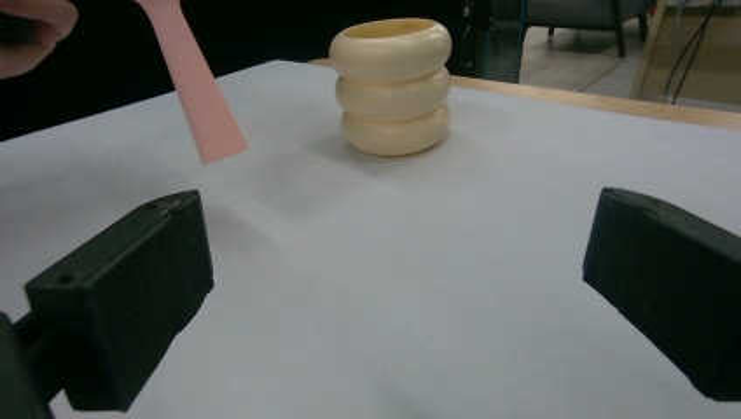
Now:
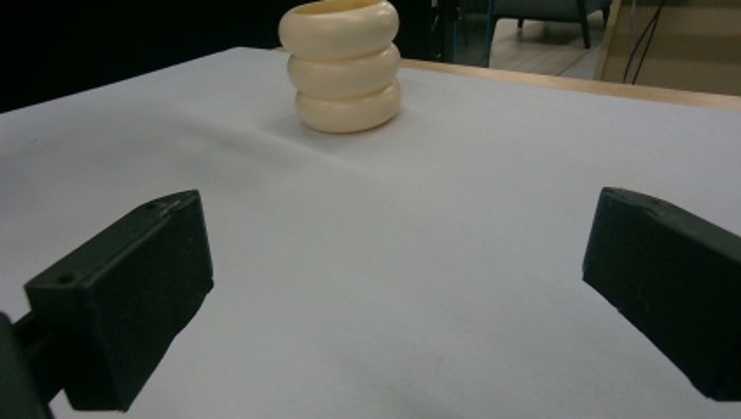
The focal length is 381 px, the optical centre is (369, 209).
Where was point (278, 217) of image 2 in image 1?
[330, 246]
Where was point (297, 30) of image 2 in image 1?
[349, 54]
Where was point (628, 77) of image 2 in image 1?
[670, 89]
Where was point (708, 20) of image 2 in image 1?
out of view
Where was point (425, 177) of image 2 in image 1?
[479, 207]
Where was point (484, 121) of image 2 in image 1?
[536, 146]
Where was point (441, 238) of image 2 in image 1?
[503, 277]
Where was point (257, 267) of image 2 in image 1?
[313, 302]
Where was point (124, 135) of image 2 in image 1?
[171, 152]
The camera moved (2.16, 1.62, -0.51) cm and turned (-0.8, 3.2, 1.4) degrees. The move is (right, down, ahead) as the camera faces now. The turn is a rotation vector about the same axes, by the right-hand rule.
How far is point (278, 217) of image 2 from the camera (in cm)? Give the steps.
Match in image 1: (330, 246)
Lens distortion: small
Without the rotation = (330, 246) rotated by (0.8, -3.2, -1.4) degrees = (309, 242)
Disparity in x = 309 − 278 = 31 px
Pixels from centre = 309 − 369 = -60 px
Depth = (focal length × move right − pixels from centre × move ahead) / disparity = (381 × 2.16 − (-60) × (-0.51)) / 31 = (822.96 − 30.6) / 31 = 792.36 / 31 = 25.6 cm
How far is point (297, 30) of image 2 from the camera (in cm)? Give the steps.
Match in image 1: (349, 54)
Lens distortion: small
Without the rotation = (349, 54) rotated by (0.8, -3.2, -1.4) degrees = (324, 48)
Disparity in x = 324 − 297 = 27 px
Pixels from centre = 324 − 369 = -45 px
Depth = (focal length × move right − pixels from centre × move ahead) / disparity = (381 × 2.16 − (-45) × (-0.51)) / 27 = (822.96 − 22.95) / 27 = 800.01 / 27 = 29.6 cm
